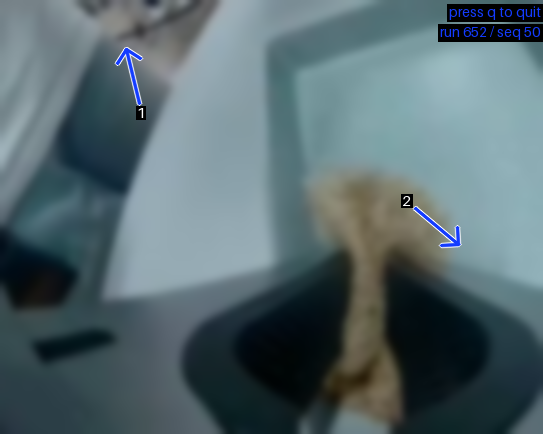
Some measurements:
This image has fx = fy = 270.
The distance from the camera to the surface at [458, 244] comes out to 105 millimeters.
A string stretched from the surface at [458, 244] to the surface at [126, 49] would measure 417 millimeters.
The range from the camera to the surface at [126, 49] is 324 millimeters.
